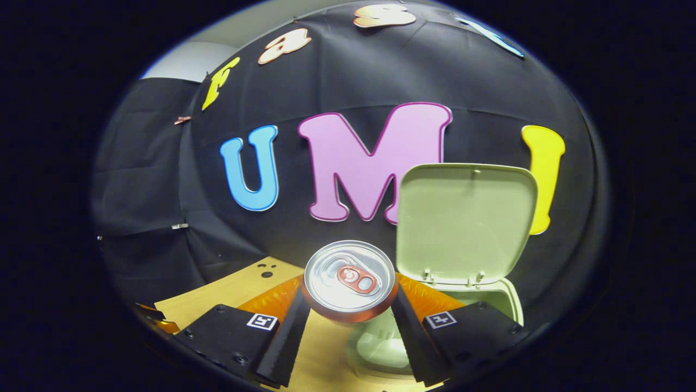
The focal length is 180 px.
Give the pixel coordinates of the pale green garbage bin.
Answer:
[503, 305]

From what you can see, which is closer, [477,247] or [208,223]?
[477,247]

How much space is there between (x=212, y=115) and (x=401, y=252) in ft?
2.551

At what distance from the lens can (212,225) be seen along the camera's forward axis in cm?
66.3

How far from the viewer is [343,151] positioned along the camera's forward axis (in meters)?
0.374

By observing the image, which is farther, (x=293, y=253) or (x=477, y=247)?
(x=293, y=253)

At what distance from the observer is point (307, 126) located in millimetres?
385

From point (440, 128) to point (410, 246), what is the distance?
0.839 feet

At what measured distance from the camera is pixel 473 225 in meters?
0.175

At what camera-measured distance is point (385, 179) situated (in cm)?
36.1

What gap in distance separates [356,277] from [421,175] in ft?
0.505

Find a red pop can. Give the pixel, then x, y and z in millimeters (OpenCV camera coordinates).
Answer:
(349, 280), at (1, 51, 91)

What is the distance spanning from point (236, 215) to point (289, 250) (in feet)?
0.894

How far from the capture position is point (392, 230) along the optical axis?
1.316 ft

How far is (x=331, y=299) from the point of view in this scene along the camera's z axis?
8.3 cm

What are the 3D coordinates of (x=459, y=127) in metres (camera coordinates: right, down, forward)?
(0.218, -0.164, 0.265)

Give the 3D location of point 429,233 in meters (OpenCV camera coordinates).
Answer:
(0.104, 0.046, 0.204)

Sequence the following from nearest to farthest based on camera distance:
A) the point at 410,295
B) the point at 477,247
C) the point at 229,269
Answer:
the point at 410,295 → the point at 477,247 → the point at 229,269

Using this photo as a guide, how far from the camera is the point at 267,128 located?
423mm
